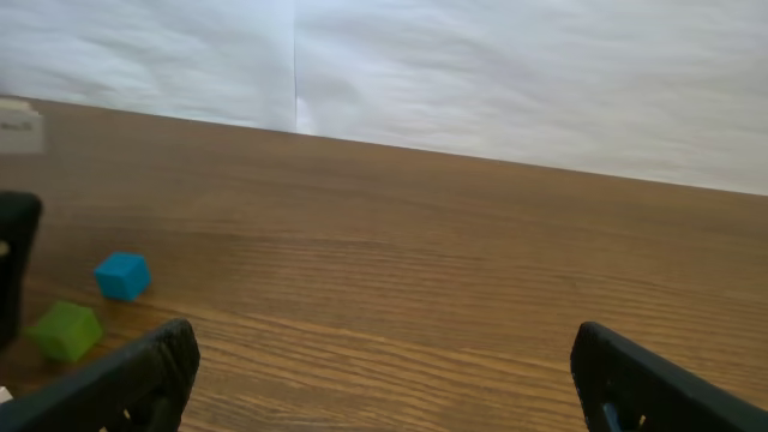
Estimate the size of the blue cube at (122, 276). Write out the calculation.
Physical size ≈ 3.9 cm
Opposite edges: (122, 252), (122, 299)
Apparent size = 299 − 252 = 47 px
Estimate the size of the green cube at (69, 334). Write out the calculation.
Physical size ≈ 3.8 cm
Opposite edges: (48, 310), (86, 352)
Apparent size = √((86 − 48)² + (352 − 310)²) = 57 px
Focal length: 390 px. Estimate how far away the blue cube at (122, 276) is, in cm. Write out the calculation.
Depth = focal length × physical size / apparent size = 390 × 3.9 / 47 = 32.4 cm
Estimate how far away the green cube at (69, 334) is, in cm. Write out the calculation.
Depth = focal length × physical size / apparent size = 390 × 3.8 / 57 = 26.0 cm
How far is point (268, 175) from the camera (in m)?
0.520
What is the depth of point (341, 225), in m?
0.438
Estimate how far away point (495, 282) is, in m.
0.377
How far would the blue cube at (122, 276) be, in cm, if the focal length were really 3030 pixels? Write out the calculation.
Depth = focal length × physical size / apparent size = 3030 × 3.9 / 47 = 251.4 cm
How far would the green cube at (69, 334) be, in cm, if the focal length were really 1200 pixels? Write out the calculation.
Depth = focal length × physical size / apparent size = 1200 × 3.8 / 57 = 80.0 cm
